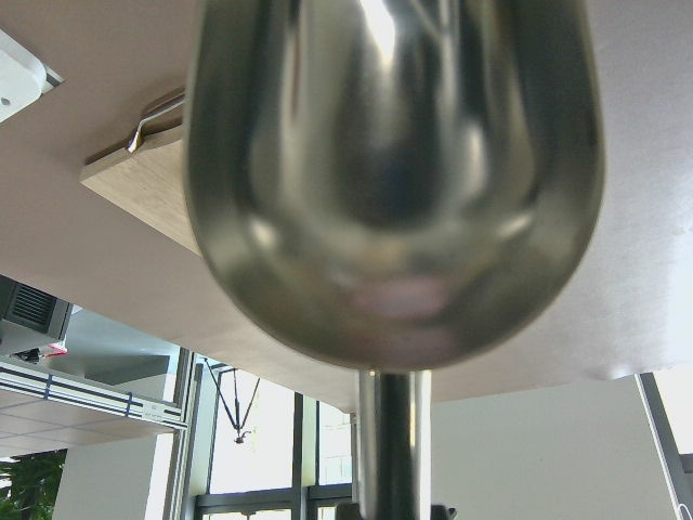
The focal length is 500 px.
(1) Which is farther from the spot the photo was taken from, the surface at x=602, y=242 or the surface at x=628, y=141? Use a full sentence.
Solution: Of the surface at x=602, y=242 and the surface at x=628, y=141, the one farther from the camera is the surface at x=602, y=242.
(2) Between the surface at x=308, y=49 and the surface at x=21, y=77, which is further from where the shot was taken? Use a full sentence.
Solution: Measured from the camera, the farther of the surface at x=21, y=77 and the surface at x=308, y=49 is the surface at x=21, y=77.
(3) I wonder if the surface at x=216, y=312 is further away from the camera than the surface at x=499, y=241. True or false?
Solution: true
